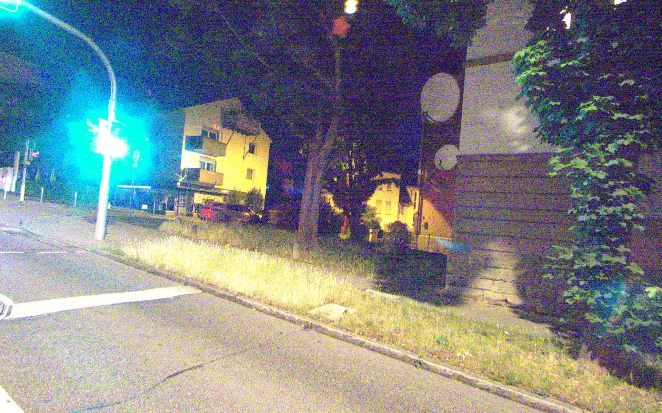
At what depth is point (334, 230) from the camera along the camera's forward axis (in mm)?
21822

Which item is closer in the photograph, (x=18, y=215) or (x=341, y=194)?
(x=18, y=215)

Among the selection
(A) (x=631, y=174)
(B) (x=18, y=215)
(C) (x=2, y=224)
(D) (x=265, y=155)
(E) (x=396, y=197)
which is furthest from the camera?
(E) (x=396, y=197)

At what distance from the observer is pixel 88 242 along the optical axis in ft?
29.4

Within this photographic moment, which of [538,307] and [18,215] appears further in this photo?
[18,215]

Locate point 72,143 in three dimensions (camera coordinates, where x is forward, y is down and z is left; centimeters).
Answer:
(3772, -769, 2887)

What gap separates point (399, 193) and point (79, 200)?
3229 centimetres

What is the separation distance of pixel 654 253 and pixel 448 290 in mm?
3412

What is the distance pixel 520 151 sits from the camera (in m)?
6.78

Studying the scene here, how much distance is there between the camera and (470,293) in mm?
7016

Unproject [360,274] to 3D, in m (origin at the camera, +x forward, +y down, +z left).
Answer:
(8.69, 1.45, -0.72)

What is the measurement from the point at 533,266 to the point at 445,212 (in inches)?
559

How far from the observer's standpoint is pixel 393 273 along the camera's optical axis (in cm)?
878

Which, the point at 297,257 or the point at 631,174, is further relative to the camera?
the point at 297,257

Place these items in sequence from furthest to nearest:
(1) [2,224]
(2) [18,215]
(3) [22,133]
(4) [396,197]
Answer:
(4) [396,197]
(3) [22,133]
(2) [18,215]
(1) [2,224]

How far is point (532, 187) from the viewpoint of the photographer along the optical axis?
21.7 feet

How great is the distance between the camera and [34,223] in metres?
11.2

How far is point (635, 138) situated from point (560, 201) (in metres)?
2.95

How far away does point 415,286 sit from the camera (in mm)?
7883

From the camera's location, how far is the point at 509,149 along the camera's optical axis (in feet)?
22.6

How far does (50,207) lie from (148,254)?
1576 centimetres

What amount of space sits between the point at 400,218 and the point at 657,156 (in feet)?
131

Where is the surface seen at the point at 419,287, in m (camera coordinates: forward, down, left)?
(7.83, 1.59, -2.01)
